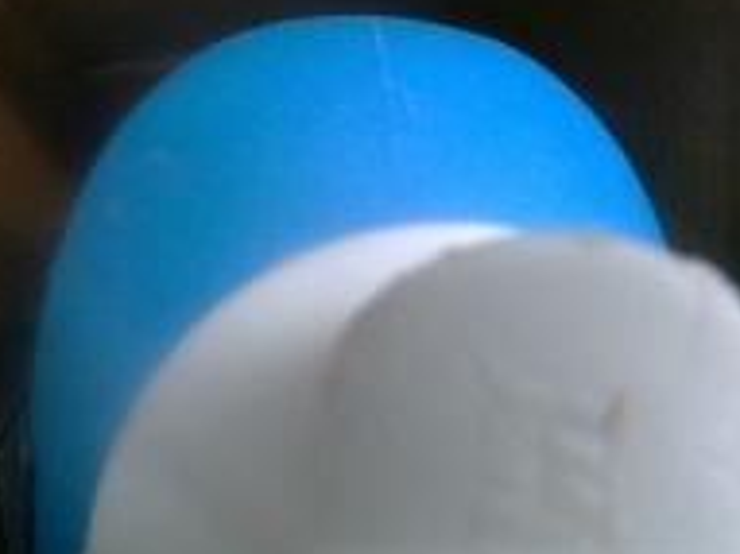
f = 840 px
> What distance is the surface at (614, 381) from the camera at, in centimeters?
6.1 centimeters
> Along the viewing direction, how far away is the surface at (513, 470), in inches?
2.3 inches
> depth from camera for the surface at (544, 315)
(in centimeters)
6.1 centimeters
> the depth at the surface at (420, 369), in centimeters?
6.0 centimeters
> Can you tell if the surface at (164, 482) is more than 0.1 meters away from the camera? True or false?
false
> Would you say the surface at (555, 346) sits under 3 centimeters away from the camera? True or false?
false
